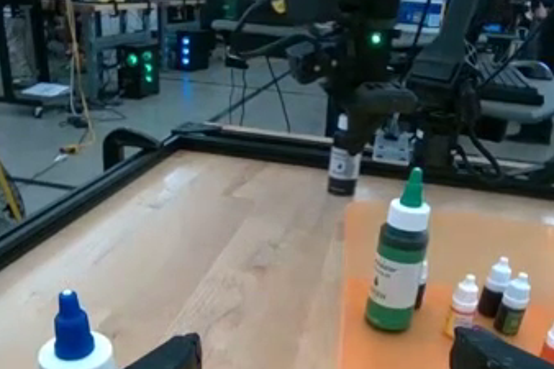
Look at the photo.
To reach the blue-capped bottle located at (77, 363), the hand has to go left.
Only counting the approach direction, the blue-capped bottle located at (77, 363) is forward of the fingertip plane by 2.8 inches.
In tool coordinates, the vertical delta from the gripper's pointing axis to the blue-capped bottle located at (77, 363) is 1.9 inches down.
From the viewpoint of this photo, the small white bottle located at (463, 297) is 14.9 inches away.
